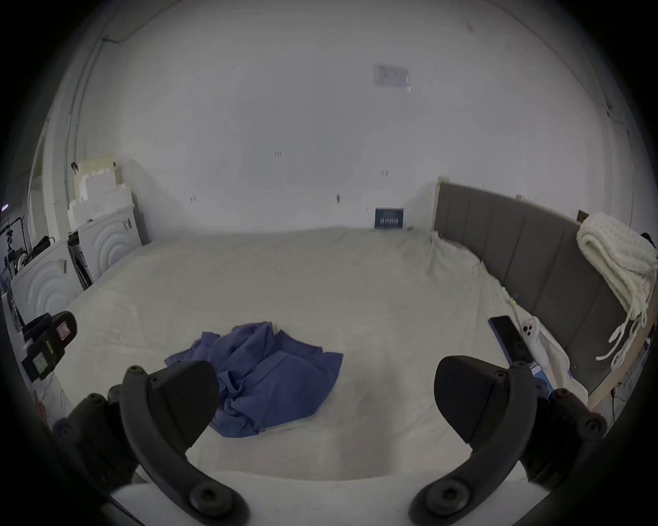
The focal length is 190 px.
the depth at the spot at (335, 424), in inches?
9.4 inches
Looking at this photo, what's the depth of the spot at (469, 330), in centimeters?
36.9 centimeters
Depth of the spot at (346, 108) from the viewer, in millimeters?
853 millimeters
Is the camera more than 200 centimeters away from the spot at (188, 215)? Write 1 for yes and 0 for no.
0
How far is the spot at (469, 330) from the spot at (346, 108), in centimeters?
115.2 centimeters
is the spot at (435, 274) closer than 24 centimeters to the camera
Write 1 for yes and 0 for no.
0
